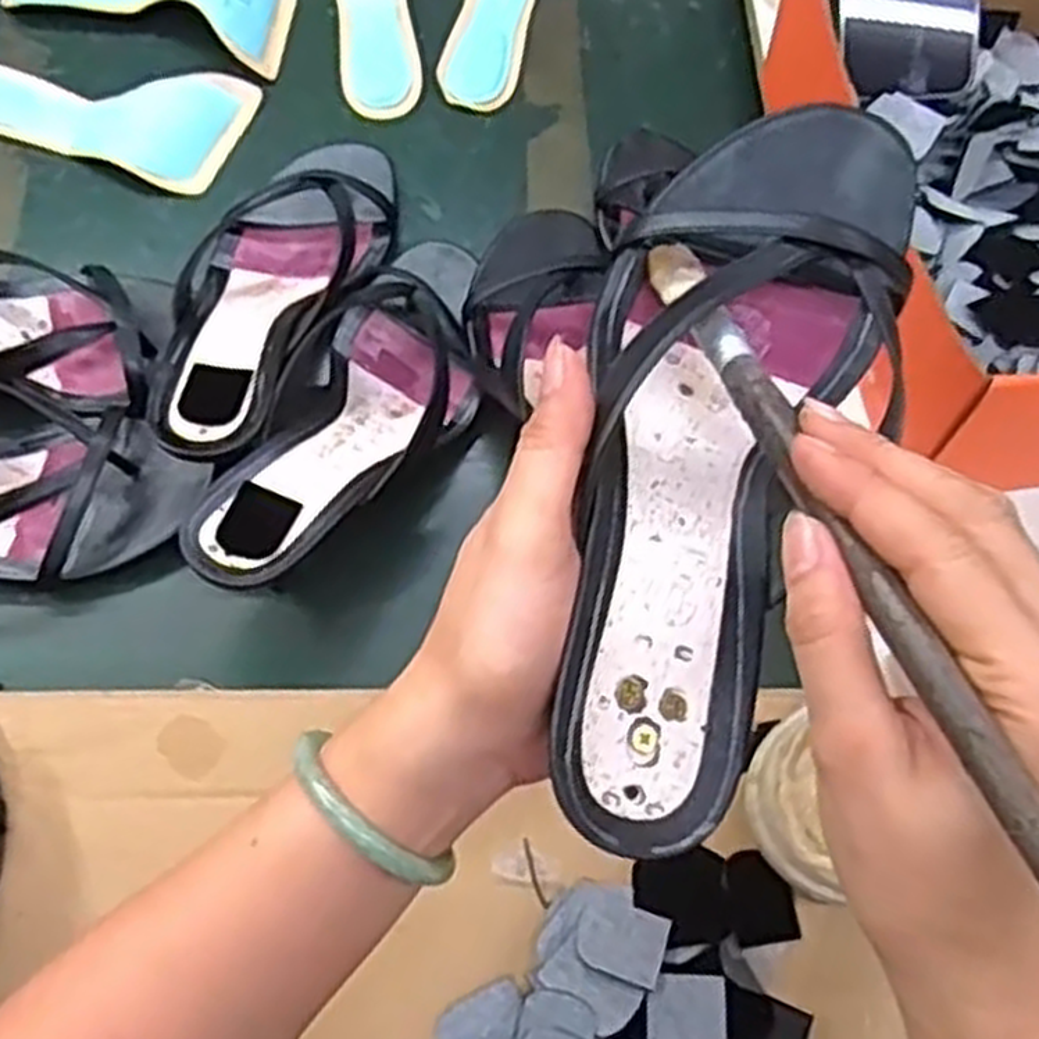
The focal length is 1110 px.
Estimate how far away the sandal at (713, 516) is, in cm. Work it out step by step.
Opposite edges: (770, 117), (699, 844)
Real span ≈ 22.2 cm
Apparent span = √((770 - 699)² + (844 - 117)²) = 730 px
Distance = focal length · real span / apparent span = 1110 · 22.2 / 730 = 33.8 cm
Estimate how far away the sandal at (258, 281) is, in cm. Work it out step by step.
Opposite edges: (381, 150), (162, 443)
Real span ≈ 19.5 cm
Apparent span = √((381 - 162)² + (443 - 150)²) = 366 px
Distance = focal length · real span / apparent span = 1110 · 19.5 / 366 = 59.1 cm
